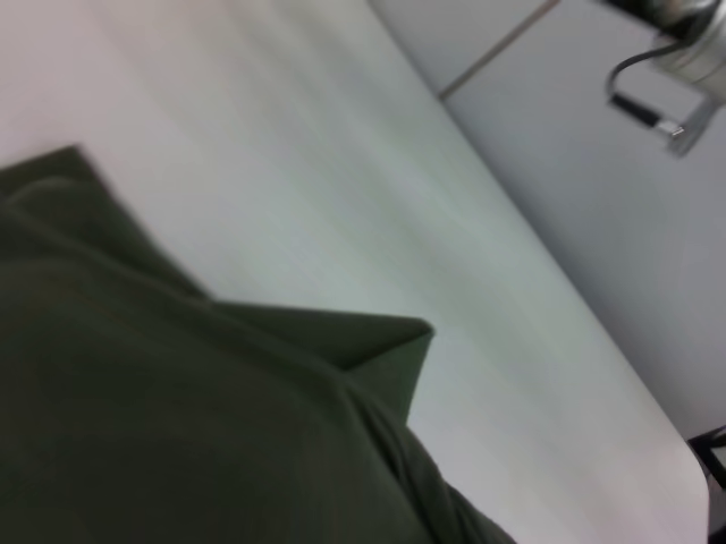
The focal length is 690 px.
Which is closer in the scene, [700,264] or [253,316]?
[253,316]

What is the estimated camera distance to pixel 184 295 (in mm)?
272

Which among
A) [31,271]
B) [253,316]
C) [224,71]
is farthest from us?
[224,71]

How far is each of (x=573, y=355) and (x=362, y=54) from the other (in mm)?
270

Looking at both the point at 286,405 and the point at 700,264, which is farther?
the point at 700,264

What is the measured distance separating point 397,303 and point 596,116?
0.258 metres

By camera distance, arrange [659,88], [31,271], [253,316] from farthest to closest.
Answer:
[659,88]
[253,316]
[31,271]

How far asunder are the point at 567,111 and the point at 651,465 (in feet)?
0.890

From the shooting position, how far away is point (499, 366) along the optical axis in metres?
0.424

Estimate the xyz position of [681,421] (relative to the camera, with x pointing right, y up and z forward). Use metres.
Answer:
(0.278, -0.125, 0.597)

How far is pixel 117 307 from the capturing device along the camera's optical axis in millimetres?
246

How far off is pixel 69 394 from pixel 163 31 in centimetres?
21.4

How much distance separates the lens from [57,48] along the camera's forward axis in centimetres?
29.8

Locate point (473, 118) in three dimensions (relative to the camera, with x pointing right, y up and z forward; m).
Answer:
(0.097, 0.130, 0.572)

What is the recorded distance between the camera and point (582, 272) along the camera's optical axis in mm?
582

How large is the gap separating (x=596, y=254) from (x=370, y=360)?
0.309 metres

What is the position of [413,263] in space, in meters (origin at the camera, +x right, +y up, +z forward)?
(0.035, 0.007, 0.414)

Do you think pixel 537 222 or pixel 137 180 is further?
pixel 537 222

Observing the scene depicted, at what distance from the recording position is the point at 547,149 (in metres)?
0.556

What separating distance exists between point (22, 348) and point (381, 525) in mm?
150

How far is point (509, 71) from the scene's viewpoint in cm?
54.5

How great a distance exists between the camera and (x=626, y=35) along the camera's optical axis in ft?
1.643

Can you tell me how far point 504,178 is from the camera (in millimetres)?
579
